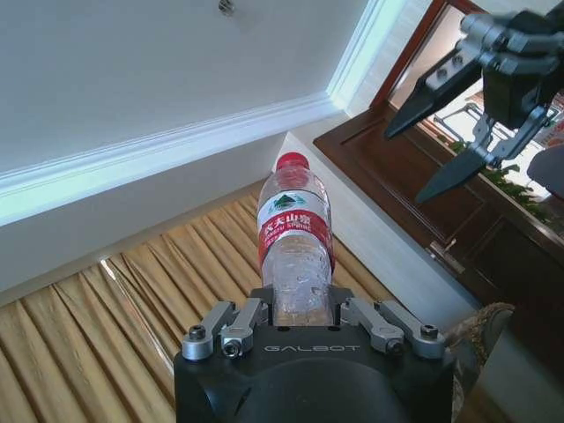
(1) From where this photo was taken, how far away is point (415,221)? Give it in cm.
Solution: 219 cm.
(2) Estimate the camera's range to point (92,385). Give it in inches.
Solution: 75 in.
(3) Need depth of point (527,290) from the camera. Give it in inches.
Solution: 81 in.
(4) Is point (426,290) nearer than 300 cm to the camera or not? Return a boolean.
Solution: True
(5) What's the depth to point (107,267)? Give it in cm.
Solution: 235 cm.
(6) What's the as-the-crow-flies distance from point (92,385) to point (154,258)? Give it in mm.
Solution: 894 mm.
